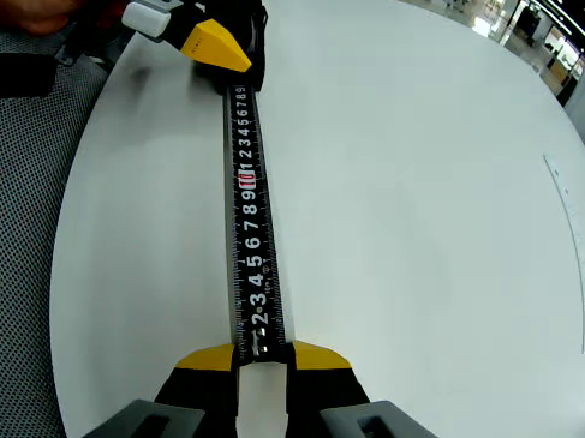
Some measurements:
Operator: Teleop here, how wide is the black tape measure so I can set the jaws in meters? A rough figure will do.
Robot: 0.02 meters
